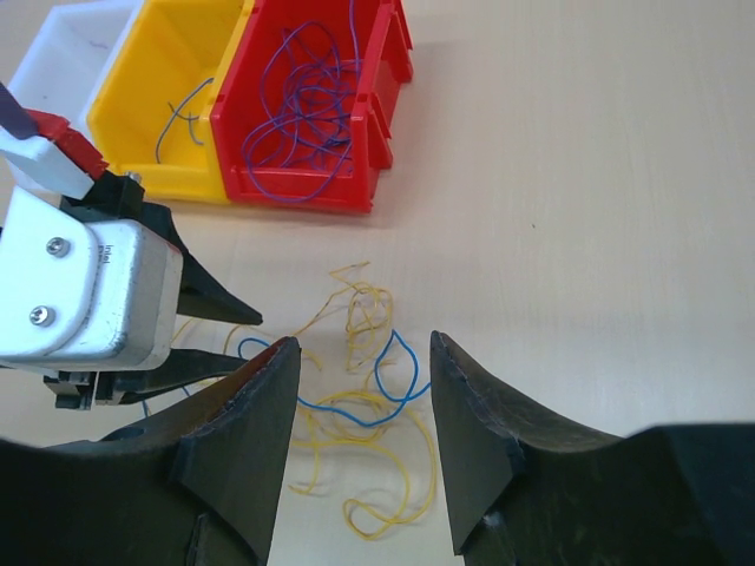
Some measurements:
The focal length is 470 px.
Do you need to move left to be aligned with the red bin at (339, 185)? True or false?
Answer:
True.
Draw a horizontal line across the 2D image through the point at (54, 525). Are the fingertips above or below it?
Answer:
Above.
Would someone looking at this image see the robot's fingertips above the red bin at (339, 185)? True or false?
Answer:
False.
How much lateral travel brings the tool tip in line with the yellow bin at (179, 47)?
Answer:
Left 18.6 centimeters.
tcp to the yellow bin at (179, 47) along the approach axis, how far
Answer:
38.2 centimeters.
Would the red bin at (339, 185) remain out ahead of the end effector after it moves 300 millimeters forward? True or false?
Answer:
False.
